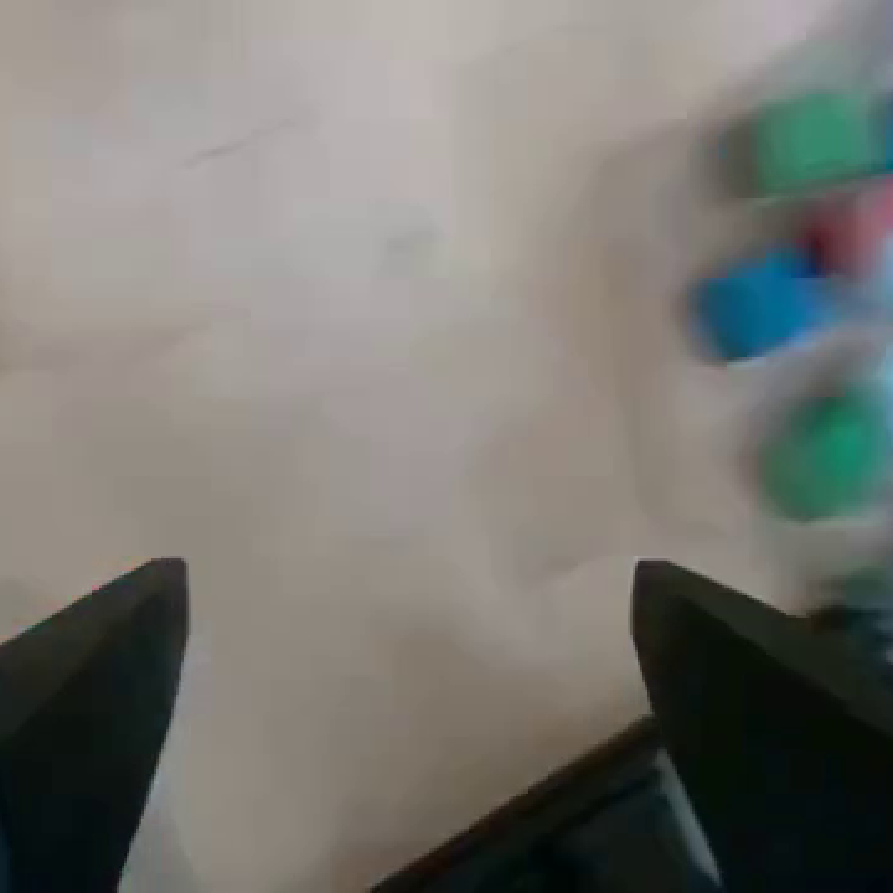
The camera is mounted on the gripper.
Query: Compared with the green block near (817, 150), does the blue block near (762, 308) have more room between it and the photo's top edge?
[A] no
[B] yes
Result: B
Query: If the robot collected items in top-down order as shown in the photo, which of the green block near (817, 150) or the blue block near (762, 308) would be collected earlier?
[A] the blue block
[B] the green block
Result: B
